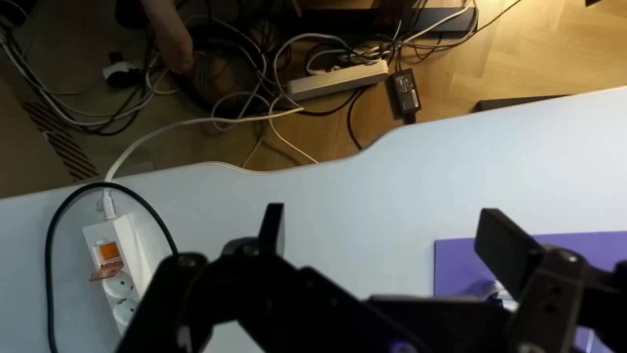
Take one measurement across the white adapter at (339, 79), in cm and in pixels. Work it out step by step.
Physical size ≈ 31.6 cm
Endpoints: (287, 92), (388, 69)
Size in the image = √((388 − 287)² + (92 − 69)²) = 104 px
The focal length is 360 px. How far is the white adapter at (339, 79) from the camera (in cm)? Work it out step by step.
Depth = focal length × physical size / size in the image = 360 × 31.6 / 104 = 109.4 cm
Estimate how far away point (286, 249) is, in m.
0.504
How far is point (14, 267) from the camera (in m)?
0.516
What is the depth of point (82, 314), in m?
0.527
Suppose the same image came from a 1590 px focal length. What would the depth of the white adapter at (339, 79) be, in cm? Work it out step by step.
Depth = focal length × physical size / size in the image = 1590 × 31.6 / 104 = 483.1 cm
